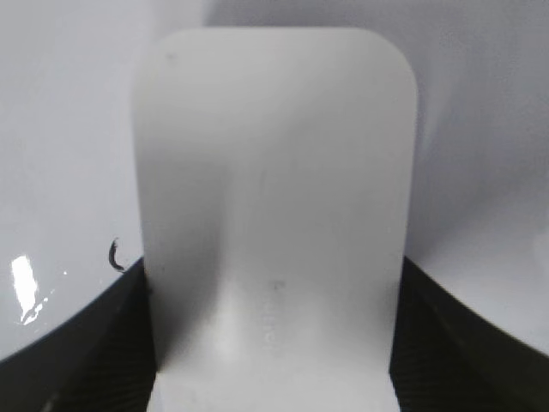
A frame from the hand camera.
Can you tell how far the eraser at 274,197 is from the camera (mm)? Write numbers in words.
one hundred millimetres

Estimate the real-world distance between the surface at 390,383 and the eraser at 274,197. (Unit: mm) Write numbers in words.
fifty-nine millimetres

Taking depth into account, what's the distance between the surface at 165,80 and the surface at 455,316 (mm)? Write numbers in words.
seventy-seven millimetres

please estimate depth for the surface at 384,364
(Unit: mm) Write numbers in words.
one hundred twelve millimetres

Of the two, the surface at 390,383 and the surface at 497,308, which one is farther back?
the surface at 497,308

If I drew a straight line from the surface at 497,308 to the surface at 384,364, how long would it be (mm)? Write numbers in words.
fifty millimetres

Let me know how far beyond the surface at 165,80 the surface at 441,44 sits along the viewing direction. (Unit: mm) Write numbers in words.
twenty-four millimetres

